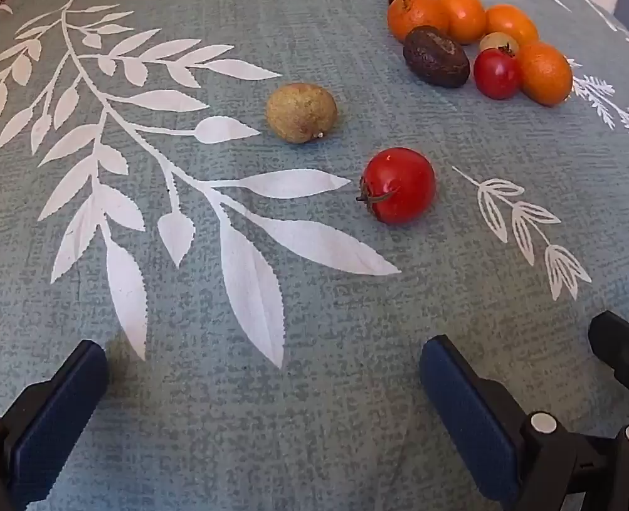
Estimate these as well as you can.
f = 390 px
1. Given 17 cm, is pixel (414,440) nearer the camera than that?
Yep.
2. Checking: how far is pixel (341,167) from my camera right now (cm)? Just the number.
15.6
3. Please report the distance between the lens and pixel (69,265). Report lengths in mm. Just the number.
122
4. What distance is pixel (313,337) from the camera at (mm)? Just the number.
117
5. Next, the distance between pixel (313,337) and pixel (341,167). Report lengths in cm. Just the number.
7.3
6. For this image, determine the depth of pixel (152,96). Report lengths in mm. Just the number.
174
